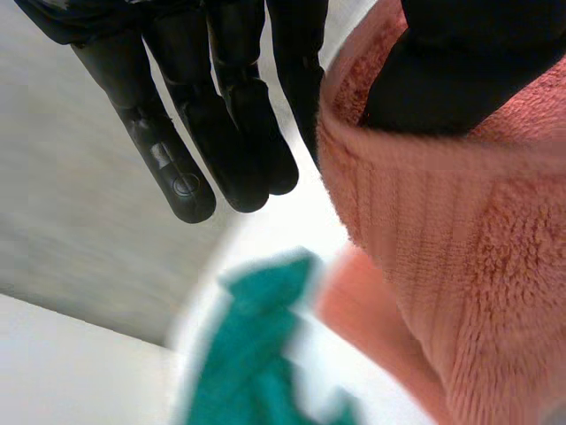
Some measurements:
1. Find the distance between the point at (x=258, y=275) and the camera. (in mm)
approximately 431mm
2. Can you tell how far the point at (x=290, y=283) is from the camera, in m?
approximately 0.392m
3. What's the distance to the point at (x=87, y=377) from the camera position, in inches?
approximately 21.4in
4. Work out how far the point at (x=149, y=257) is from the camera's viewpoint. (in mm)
approximately 695mm
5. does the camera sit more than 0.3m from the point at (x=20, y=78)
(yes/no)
yes
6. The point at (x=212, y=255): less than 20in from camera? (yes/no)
no
